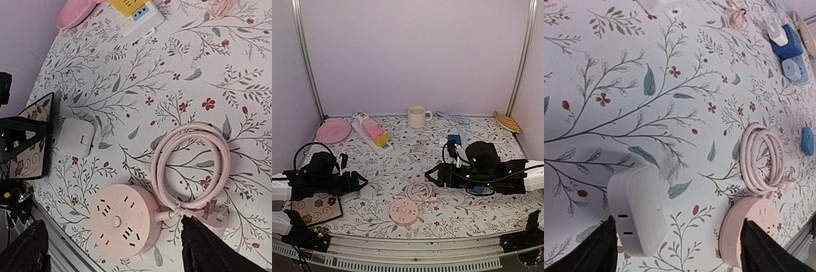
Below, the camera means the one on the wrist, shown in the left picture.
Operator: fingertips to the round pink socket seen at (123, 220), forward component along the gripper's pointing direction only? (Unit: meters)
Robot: approx. 0.104 meters
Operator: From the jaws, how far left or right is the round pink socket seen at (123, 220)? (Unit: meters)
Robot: right by 0.013 meters
